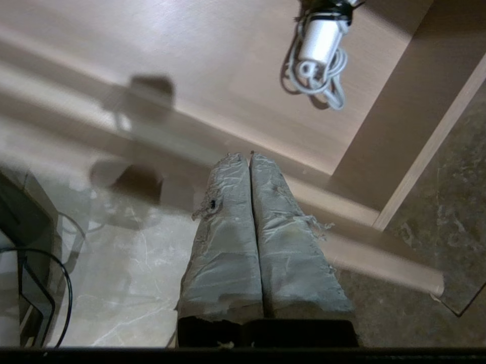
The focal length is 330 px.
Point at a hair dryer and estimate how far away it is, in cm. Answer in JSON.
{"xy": [318, 41], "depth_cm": 37.0}
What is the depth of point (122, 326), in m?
0.836
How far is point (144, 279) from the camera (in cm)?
78.4
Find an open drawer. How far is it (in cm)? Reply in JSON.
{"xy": [407, 128], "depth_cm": 38.6}
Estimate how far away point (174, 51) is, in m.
0.381
